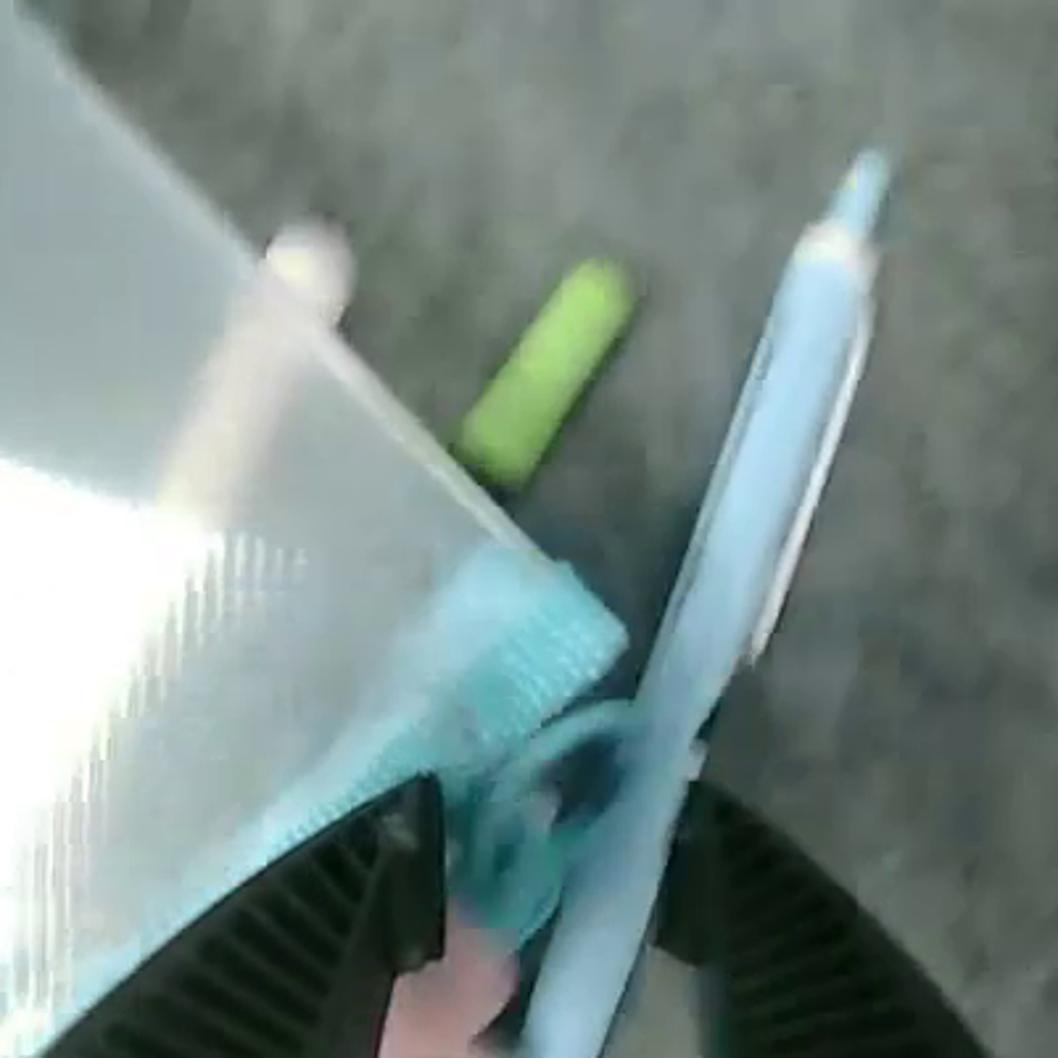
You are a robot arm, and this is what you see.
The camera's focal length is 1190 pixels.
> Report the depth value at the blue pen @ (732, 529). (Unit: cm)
The estimated depth of the blue pen @ (732, 529) from the camera is 14.7 centimeters.
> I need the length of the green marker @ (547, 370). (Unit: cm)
Based on the photo, the length of the green marker @ (547, 370) is estimated at 3.2 centimeters.
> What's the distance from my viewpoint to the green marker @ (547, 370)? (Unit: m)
From where the picture was taken, the green marker @ (547, 370) is about 0.143 meters away.
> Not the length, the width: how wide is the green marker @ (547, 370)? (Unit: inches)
In reality, the green marker @ (547, 370) is 0.4 inches wide.
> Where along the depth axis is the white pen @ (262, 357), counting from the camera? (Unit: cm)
The distance between the lens and the white pen @ (262, 357) is 14.4 centimeters.
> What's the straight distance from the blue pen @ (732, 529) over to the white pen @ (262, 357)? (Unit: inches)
Going straight from the blue pen @ (732, 529) to the white pen @ (262, 357) covers 2.4 inches.
